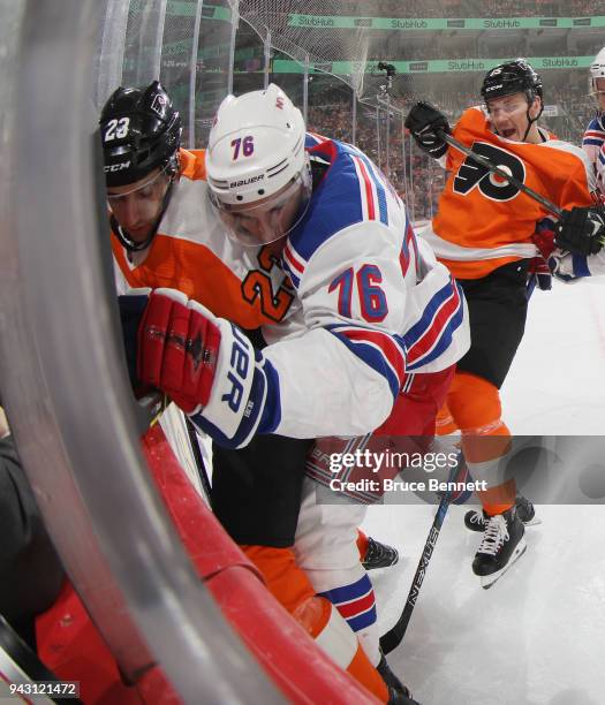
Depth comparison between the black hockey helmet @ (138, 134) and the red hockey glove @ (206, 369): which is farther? The black hockey helmet
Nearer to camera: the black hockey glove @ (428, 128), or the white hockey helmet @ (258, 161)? The white hockey helmet
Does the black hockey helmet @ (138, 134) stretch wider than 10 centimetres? Yes
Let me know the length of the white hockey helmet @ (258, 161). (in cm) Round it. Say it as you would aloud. Thirty-one centimetres
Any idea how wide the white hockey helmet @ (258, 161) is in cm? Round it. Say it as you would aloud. Twenty-one centimetres
